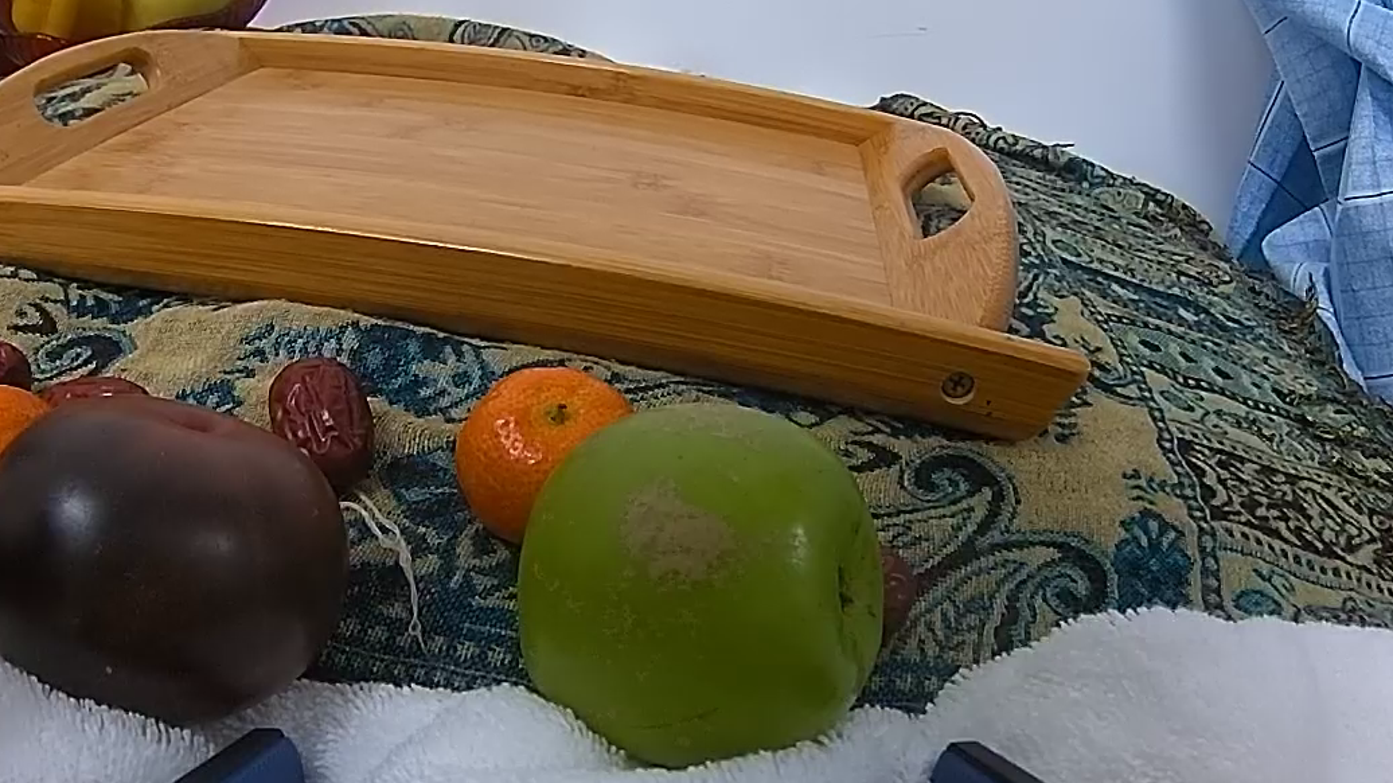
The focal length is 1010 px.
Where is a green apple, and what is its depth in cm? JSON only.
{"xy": [699, 572], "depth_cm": 13.6}
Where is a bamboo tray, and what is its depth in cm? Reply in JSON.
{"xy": [699, 226], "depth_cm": 31.0}
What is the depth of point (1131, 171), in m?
0.714
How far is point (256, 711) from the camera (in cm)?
14.6
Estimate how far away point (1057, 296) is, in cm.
33.8
